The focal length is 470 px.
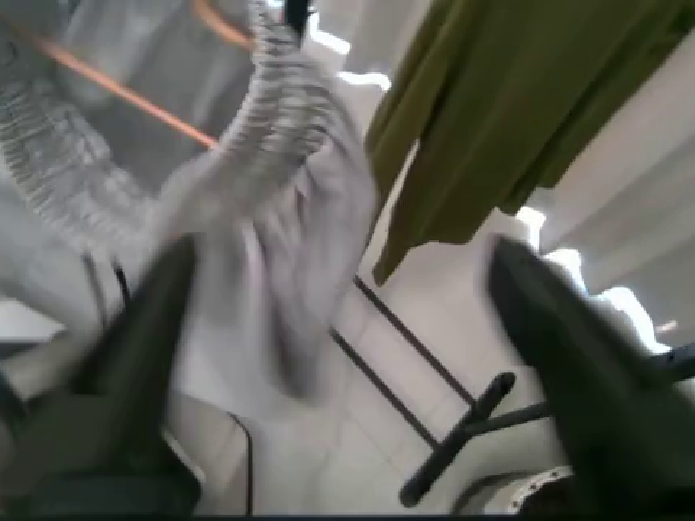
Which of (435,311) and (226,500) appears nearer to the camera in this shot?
(226,500)

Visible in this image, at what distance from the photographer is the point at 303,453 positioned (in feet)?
3.273

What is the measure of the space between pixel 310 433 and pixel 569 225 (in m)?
0.925

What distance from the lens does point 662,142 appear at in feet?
3.601

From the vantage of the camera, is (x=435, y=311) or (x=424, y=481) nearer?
(x=424, y=481)

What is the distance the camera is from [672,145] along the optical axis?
1.090 m

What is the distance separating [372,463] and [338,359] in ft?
0.784

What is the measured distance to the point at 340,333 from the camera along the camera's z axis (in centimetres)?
114.1

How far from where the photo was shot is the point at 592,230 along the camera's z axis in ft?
4.385

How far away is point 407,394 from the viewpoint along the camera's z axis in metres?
1.111

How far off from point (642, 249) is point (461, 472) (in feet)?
2.451

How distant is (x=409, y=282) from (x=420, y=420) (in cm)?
34.9

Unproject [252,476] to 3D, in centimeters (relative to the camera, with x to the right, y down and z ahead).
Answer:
(-19.8, 45.2, 95.8)

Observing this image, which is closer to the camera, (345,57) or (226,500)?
(226,500)

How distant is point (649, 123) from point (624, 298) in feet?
1.710

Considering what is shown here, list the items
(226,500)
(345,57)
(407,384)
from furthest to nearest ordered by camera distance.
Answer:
1. (345,57)
2. (407,384)
3. (226,500)

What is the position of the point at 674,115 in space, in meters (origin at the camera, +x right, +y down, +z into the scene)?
(0.698, -0.312, 1.049)

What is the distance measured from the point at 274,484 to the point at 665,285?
111.4 cm

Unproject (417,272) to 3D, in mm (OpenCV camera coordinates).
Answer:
(187, 33, 1274)

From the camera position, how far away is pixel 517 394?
1.202 m

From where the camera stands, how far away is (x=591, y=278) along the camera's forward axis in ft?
4.595

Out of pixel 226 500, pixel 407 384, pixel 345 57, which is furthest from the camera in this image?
pixel 345 57

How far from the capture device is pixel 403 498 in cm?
100.2
